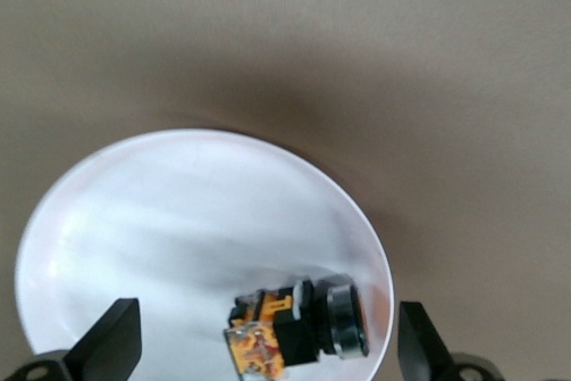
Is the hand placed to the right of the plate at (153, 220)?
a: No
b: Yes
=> b
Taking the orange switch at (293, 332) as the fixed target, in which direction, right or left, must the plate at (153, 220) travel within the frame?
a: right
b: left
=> a
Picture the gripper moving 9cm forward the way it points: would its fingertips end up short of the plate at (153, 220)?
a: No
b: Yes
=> a
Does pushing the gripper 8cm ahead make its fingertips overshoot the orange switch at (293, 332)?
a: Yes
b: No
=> a
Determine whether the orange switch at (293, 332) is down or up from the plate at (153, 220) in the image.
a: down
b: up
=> a
